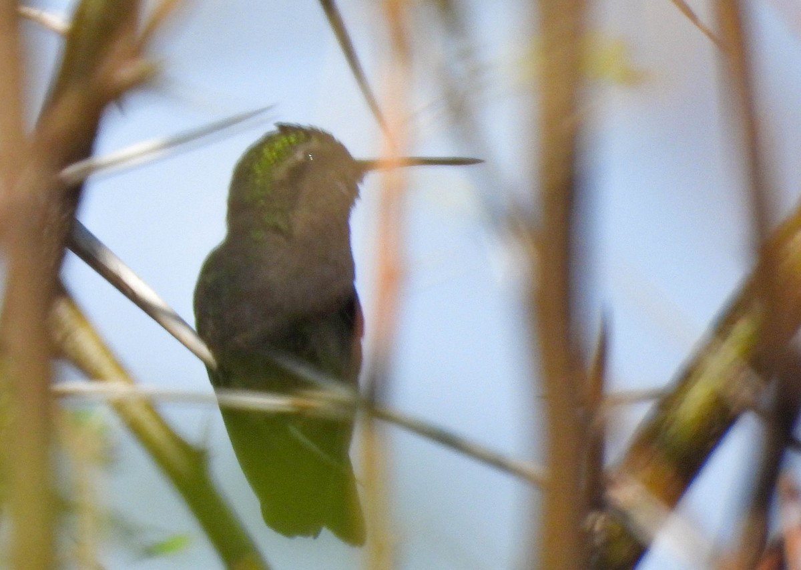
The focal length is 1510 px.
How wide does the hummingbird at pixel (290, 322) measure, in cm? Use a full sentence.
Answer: The width of the hummingbird at pixel (290, 322) is 2.7cm.
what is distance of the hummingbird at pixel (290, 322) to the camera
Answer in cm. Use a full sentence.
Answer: The hummingbird at pixel (290, 322) sits 24.5cm from the camera.
